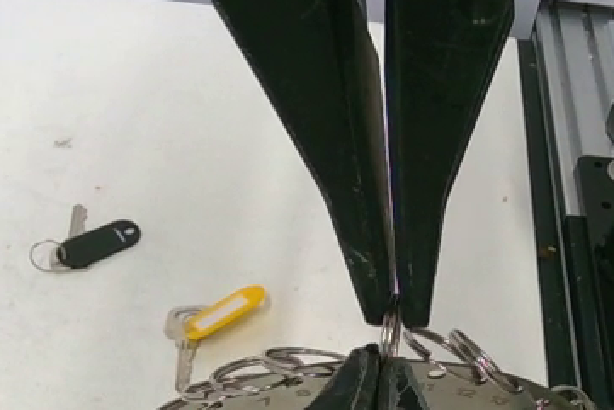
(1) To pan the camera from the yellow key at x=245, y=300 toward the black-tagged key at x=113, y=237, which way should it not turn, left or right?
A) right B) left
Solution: A) right
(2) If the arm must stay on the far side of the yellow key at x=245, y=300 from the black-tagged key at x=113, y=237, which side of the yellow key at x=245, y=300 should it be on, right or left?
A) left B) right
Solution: B) right
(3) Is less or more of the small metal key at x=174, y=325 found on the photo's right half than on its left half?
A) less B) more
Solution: A) less
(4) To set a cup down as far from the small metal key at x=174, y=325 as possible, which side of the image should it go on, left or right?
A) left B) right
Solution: B) right
